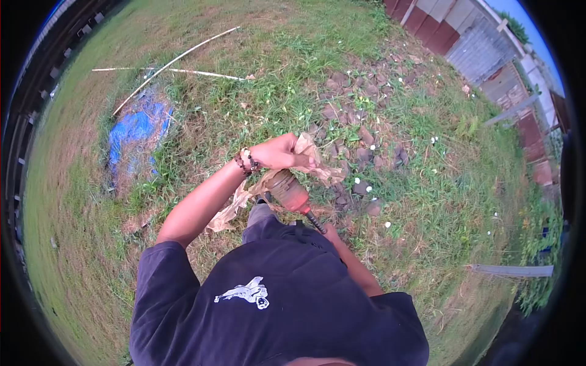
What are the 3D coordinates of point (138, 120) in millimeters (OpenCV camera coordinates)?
(-1438, -544, 1319)

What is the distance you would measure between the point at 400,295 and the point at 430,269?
147.4 cm

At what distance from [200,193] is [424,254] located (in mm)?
1726

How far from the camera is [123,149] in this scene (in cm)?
129.0

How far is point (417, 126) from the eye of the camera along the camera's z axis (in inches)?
59.66

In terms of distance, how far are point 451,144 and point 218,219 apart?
2439 mm

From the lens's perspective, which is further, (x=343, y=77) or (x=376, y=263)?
(x=343, y=77)

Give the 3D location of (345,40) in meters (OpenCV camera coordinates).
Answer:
(0.654, -1.557, 1.634)

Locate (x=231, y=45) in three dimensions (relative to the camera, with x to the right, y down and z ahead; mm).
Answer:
(-590, -1386, 1550)

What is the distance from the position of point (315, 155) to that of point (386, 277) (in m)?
1.45

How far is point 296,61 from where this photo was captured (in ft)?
4.89

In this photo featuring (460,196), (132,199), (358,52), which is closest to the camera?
(132,199)

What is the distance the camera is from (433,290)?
1143 millimetres

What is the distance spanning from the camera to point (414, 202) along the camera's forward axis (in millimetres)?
1371

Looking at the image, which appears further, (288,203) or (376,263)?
(376,263)

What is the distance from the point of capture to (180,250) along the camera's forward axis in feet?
0.86

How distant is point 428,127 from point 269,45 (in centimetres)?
187.2

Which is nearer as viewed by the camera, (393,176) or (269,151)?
(269,151)

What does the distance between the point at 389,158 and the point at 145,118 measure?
2.31 meters

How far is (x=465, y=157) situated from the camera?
140.0 cm

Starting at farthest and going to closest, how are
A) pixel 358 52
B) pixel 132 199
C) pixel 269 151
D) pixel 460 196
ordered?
pixel 358 52 > pixel 460 196 > pixel 132 199 > pixel 269 151

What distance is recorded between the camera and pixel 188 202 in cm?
28.9

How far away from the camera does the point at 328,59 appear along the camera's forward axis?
4.999ft
